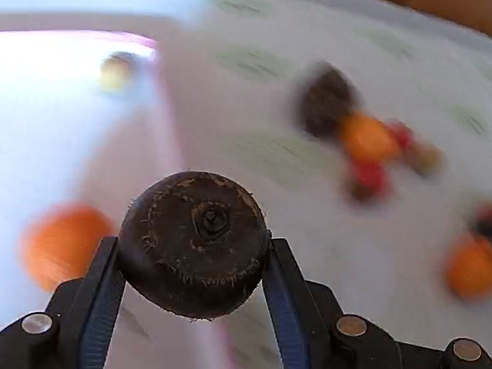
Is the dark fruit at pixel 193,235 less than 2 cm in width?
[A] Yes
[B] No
B
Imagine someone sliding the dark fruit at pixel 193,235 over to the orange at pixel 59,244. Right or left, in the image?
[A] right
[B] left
B
